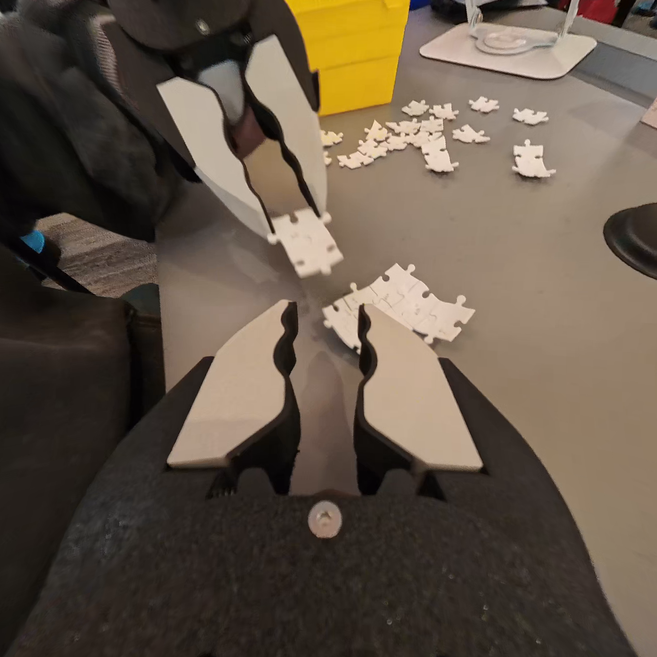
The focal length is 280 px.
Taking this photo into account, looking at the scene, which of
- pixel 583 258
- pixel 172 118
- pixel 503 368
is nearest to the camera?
pixel 172 118

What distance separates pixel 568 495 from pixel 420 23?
0.788 metres

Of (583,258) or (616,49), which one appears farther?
(616,49)

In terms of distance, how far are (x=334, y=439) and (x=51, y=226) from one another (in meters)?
2.003

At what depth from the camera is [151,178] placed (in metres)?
0.250

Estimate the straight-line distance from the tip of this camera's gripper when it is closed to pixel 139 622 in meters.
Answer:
0.119

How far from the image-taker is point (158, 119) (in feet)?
0.481

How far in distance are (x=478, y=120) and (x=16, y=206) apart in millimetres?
498

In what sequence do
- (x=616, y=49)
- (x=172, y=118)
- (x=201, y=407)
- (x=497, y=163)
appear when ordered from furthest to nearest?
(x=616, y=49)
(x=497, y=163)
(x=172, y=118)
(x=201, y=407)

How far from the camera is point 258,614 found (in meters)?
0.039

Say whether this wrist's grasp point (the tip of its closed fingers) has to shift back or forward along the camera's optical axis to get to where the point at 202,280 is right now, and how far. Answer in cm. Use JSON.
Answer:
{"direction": "forward", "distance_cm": 10.4}

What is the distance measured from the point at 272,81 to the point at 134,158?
15.0 cm

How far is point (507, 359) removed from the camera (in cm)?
18.8

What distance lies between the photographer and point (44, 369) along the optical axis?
154 millimetres

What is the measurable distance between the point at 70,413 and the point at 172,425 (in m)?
0.136

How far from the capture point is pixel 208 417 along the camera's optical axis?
2.81 inches

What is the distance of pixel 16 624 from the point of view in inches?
4.24

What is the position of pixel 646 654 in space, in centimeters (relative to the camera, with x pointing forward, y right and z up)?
(11.7, 13.5, -13.8)

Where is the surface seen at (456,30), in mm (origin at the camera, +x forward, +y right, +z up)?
(490, 228, 529)

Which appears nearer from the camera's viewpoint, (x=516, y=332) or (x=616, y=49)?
(x=516, y=332)

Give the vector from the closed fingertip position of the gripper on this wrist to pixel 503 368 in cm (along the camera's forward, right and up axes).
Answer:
(4.2, 11.8, -3.7)

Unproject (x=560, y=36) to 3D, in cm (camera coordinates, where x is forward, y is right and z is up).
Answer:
(41.1, 34.5, 43.6)

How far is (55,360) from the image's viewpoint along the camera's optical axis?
16.1 centimetres

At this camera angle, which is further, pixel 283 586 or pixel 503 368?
pixel 503 368

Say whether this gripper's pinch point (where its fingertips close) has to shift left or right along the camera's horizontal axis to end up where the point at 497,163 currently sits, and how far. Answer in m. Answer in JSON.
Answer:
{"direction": "right", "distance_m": 0.182}

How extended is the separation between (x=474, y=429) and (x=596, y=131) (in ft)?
1.434

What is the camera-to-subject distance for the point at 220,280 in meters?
0.246
